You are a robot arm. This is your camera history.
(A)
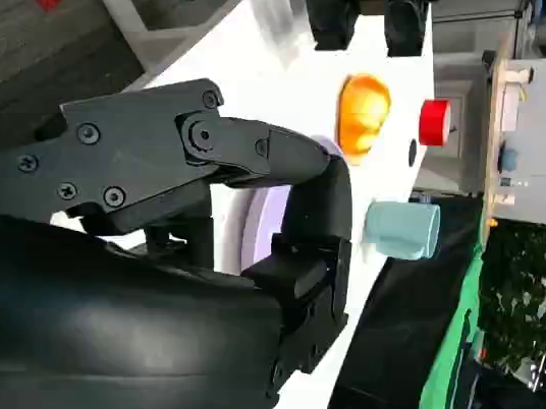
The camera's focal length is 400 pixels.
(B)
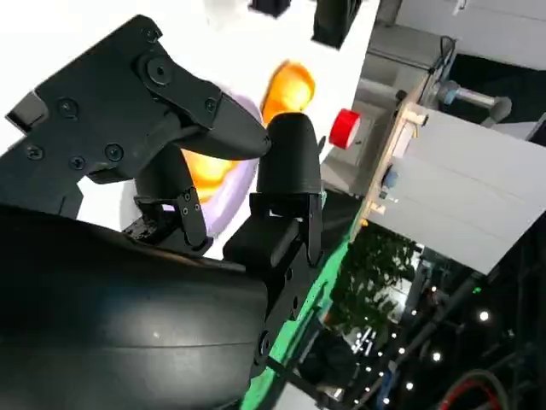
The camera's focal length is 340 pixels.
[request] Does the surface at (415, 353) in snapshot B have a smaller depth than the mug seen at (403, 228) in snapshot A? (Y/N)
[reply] N
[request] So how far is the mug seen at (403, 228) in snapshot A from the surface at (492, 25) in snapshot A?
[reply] 202 centimetres
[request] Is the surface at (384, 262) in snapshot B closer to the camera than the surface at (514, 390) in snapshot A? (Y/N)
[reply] N
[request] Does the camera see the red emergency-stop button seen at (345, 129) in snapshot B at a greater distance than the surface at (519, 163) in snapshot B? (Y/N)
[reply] N
